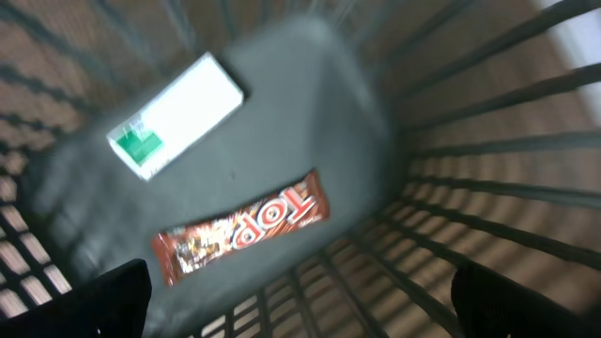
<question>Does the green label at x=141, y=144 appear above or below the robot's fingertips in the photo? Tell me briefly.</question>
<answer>In the photo, the green label at x=141, y=144 is above the robot's fingertips.</answer>
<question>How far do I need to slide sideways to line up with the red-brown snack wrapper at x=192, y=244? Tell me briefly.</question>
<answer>Just about 111 millimetres left.</answer>
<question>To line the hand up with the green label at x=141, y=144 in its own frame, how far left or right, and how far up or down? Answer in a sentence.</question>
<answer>It's 151 millimetres left and 32 millimetres down in the gripper's frame.</answer>
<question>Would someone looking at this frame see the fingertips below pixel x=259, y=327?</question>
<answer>No.</answer>
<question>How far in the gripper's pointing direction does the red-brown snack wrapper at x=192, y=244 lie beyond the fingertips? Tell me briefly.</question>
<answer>Roughly 172 millimetres.</answer>
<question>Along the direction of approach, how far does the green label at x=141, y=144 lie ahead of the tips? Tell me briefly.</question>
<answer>194 millimetres along the approach axis.</answer>
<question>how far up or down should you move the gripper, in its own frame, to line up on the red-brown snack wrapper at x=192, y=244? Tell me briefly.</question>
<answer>Move the gripper 132 millimetres down.</answer>
